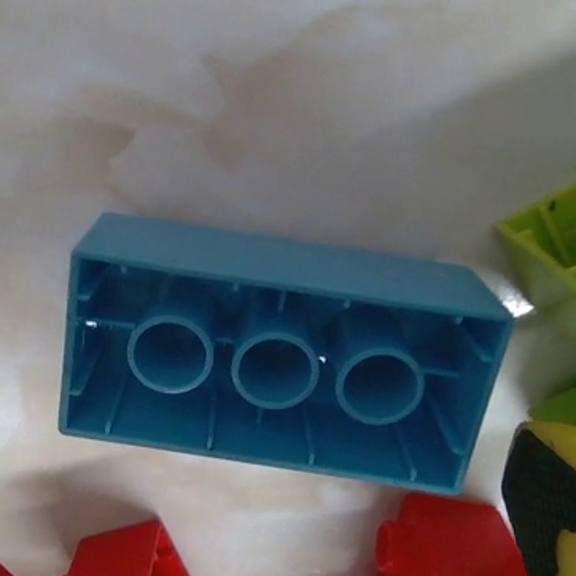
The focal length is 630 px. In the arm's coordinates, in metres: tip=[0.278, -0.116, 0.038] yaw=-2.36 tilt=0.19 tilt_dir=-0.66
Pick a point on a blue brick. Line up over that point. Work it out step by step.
Blue brick: at (279, 368)
Where the gripper would land: (216, 432)
Offset right in the image ~ 0.011 m
Offset up in the image ~ 0.009 m
Image right, in the arm's axes = (cos(yaw), sin(yaw)) = (cos(-2.36), sin(-2.36)) = (-0.710, -0.704)
Image up, in the arm's axes = (-sin(yaw), cos(yaw)) = (0.704, -0.710)
Move = offset right * image right + offset up * image up = 0.011 * (-0.710, -0.704) + 0.009 * (0.704, -0.710) = (-0.001, -0.014) m
Target = tip + move = (0.278, -0.116) + (-0.001, -0.014) = (0.277, -0.130) m
Distance to move = sqrt((-0.001)**2 + (-0.014)**2) = 0.014 m
Lined up before the move (within 0.02 m)? 0.014 < 0.02, so yes
